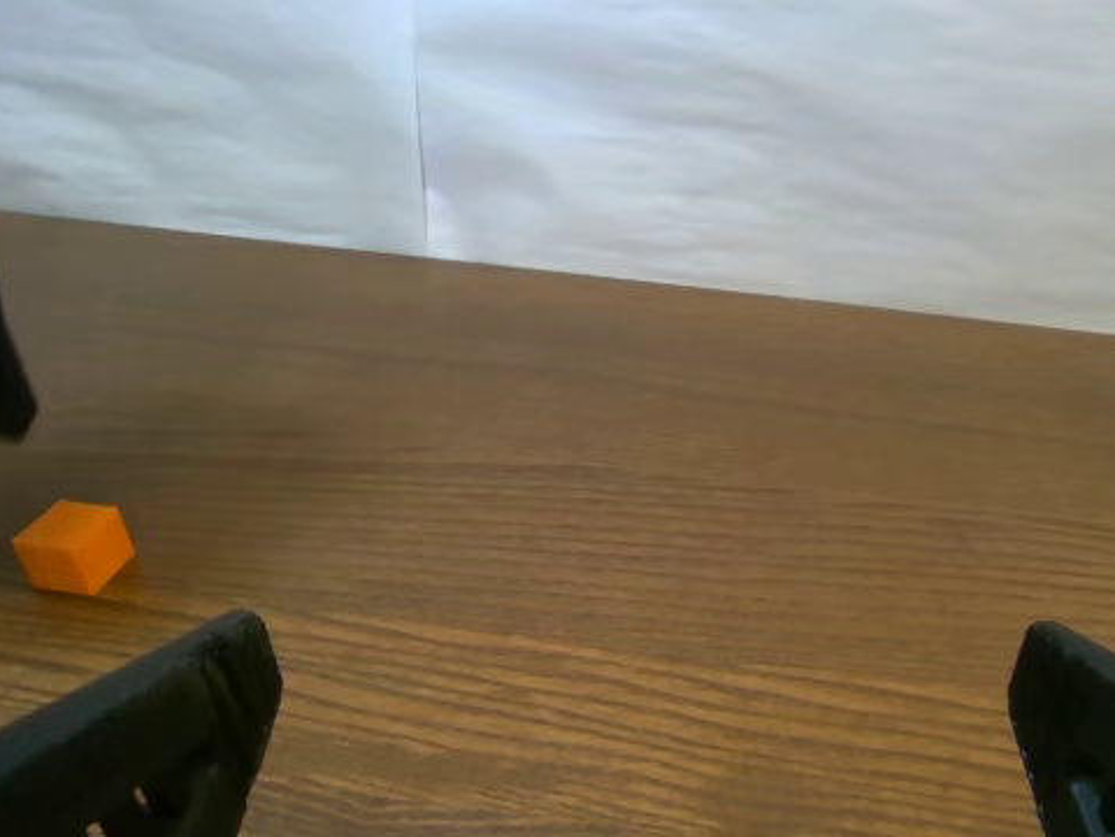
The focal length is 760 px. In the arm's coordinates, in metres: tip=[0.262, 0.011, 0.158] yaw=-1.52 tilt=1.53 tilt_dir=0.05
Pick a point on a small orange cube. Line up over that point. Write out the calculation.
Small orange cube: at (73, 552)
Spot straight below the gripper: below the picture
Gap right in the picture ≈ -0.221 m
Gap up in the picture ≈ 0.159 m
Picture right, in the arm's axes = (cos(yaw), sin(yaw)) = (cos(-1.52), sin(-1.52)) = (0.051, -0.999)
Picture up, in the arm's axes = (-sin(yaw), cos(yaw)) = (0.999, 0.051)
Move = gap right × picture right + gap up × picture up = -0.221 × (0.051, -0.999) + 0.159 × (0.999, 0.051) = (0.148, 0.229) m
Target = tip + move = (0.262, 0.011) + (0.148, 0.229) = (0.410, 0.240) m
Distance to move = √(0.148² + 0.229²) = 0.273 m
Lined up before moving (within 0.02 m)? 0.273 ≥ 0.02, so no
